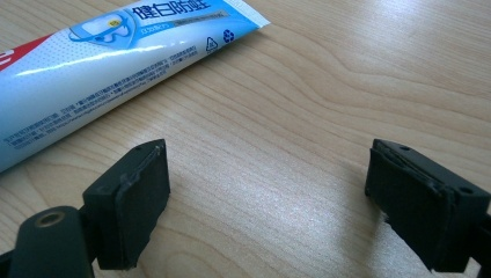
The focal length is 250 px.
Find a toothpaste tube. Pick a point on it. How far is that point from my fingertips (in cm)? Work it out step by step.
Where the fingertips would meet: at (264, 153), depth ≈ 11.2 cm
Toothpaste tube: at (79, 71), depth ≈ 10.0 cm
Forward = object depth - fingertip depth = 10.0 - 11.2 = -1.2 cm
Right of the fingertips ≈ -7.5 cm
Down from the fingertips ≈ -3.4 cm
Total distance = √(forward² + right² + down²) = √((-1.2)² + (-7.5)² + (-3.4)²) = 8.3 cm
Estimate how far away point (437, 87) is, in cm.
12.8
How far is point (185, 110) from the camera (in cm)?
12.3
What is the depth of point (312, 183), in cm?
10.5
